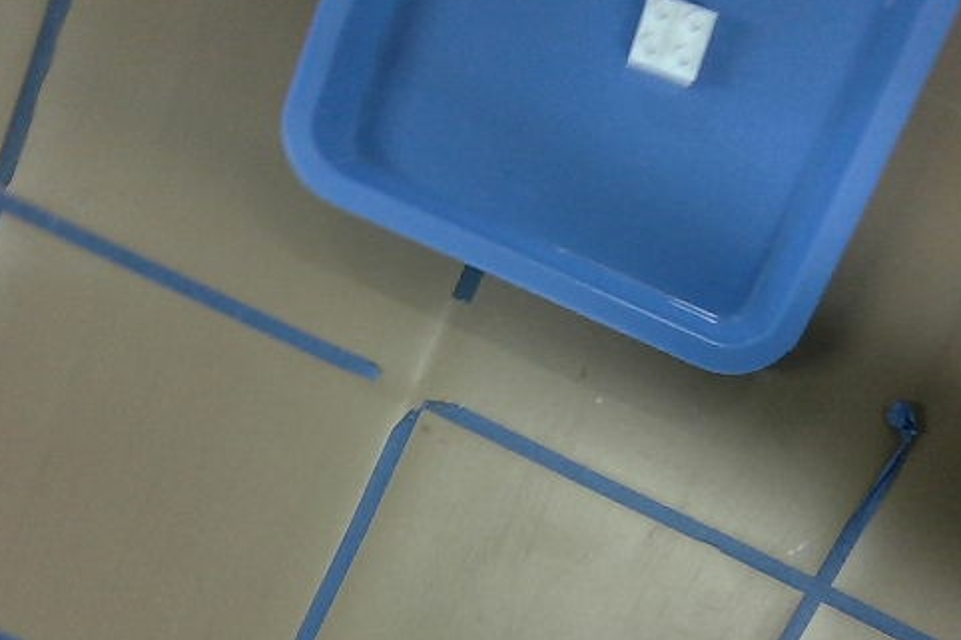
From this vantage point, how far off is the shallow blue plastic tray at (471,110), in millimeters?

455 mm

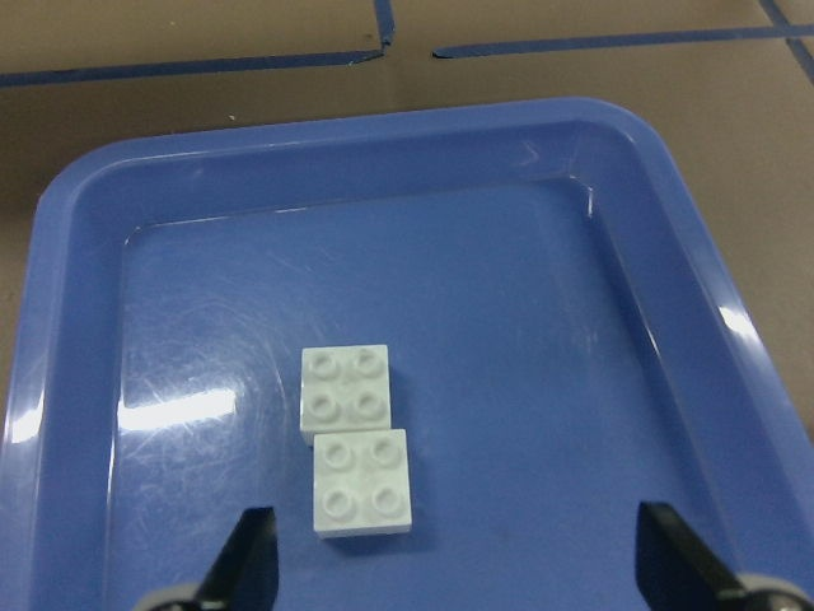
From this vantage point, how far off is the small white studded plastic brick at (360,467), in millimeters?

201 mm

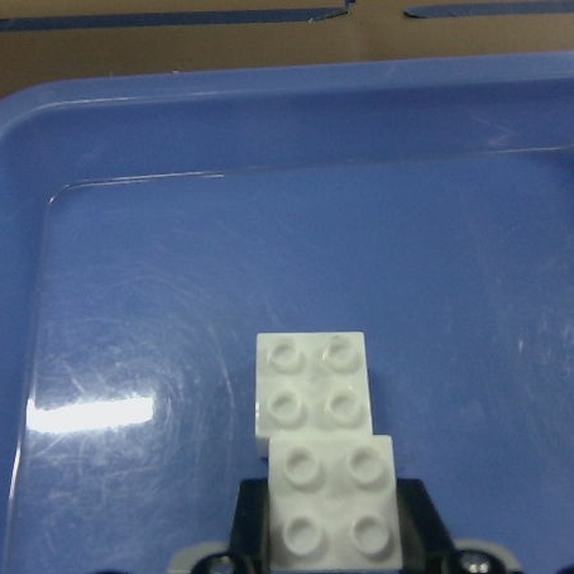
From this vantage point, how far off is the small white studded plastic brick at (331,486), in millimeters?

149 mm

